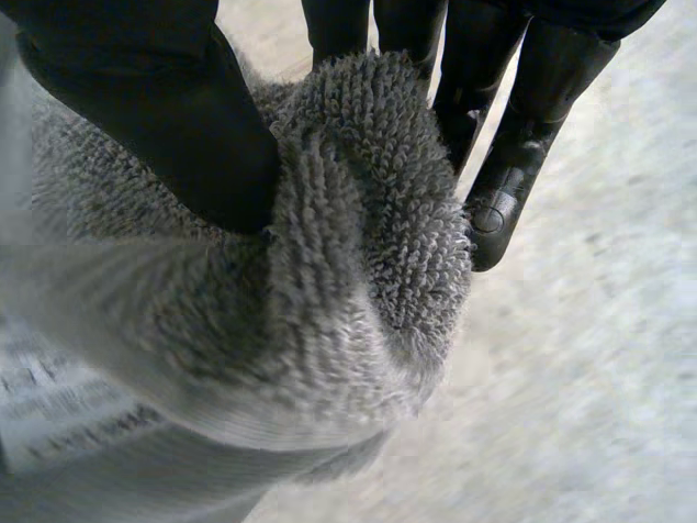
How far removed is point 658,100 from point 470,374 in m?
0.56

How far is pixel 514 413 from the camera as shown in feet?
2.01

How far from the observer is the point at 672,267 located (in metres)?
0.68

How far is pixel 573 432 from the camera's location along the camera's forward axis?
24.52 inches

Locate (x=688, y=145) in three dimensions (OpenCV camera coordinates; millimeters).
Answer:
(565, -192, 716)

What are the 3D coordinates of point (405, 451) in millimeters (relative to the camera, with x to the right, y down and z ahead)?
(77, 255, 582)

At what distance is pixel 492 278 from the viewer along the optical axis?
63.5cm

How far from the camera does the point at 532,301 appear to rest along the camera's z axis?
2.101 feet

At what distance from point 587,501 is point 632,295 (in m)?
0.31

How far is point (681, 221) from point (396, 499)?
619 millimetres

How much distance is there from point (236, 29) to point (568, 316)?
646 mm

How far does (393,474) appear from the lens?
575 mm

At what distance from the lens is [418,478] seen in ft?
1.90

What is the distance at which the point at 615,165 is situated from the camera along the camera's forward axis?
0.69 metres

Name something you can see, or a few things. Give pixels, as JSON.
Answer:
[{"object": "printed label", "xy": [63, 421]}]
